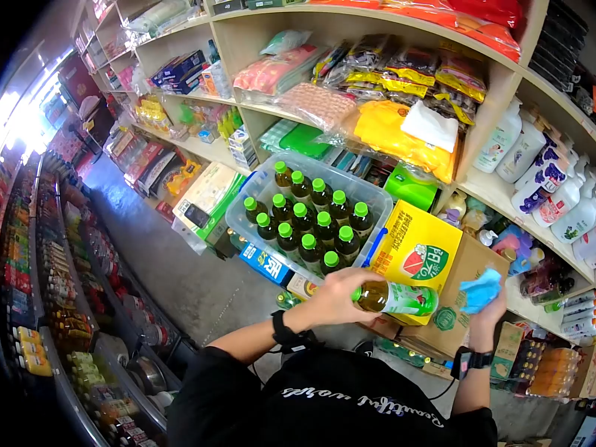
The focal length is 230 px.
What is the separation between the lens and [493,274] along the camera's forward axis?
315 mm

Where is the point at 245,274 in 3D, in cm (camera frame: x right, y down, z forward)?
(-37.9, 36.1, 157.1)

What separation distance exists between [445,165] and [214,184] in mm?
933

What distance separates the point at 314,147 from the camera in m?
0.833

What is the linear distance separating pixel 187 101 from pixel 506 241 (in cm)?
182.3

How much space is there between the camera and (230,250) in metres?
1.140

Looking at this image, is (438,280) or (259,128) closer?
(438,280)

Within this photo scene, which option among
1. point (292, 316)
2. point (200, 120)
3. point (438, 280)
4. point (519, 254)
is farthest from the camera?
point (200, 120)

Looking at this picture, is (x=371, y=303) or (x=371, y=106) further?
(x=371, y=106)

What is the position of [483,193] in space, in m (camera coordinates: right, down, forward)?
(0.509, -0.084, 0.474)

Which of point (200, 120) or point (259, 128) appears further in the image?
point (200, 120)

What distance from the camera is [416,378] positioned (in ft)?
3.462

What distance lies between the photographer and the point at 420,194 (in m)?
0.597

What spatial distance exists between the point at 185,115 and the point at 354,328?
71.39 inches

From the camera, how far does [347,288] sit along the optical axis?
344mm

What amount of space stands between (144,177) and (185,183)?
577 millimetres

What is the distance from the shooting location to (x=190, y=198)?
101.1 centimetres

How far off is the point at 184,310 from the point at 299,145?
1.447 m

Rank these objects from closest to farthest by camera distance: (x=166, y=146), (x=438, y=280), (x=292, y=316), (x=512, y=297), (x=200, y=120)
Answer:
1. (x=292, y=316)
2. (x=438, y=280)
3. (x=512, y=297)
4. (x=200, y=120)
5. (x=166, y=146)

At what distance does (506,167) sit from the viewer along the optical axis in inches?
17.63

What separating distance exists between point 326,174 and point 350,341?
42.31 inches

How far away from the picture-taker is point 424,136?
47.6cm

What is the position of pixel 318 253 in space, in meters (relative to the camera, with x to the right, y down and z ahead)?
(0.049, 0.071, 0.538)
